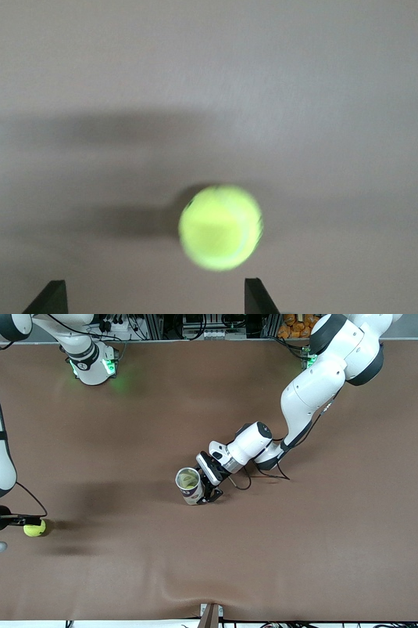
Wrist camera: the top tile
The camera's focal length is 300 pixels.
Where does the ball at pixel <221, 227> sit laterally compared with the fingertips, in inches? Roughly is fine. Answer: 2 in right
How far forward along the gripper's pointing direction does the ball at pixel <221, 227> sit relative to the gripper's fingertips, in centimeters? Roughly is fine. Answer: 7 cm
